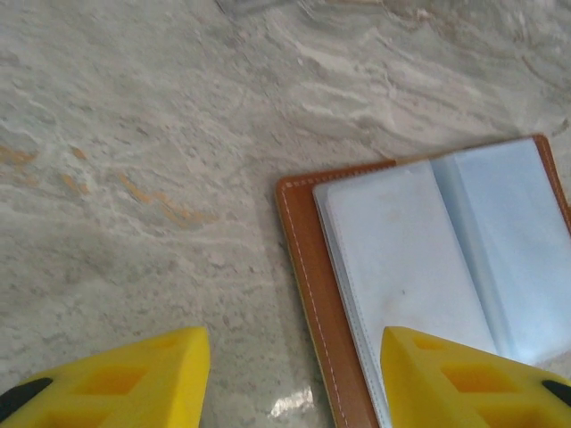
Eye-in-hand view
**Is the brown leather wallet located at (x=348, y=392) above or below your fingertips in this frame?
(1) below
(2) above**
(1) below

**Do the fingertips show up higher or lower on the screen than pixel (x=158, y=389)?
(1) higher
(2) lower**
(1) higher

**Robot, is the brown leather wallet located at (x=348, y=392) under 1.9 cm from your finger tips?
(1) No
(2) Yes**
(1) No

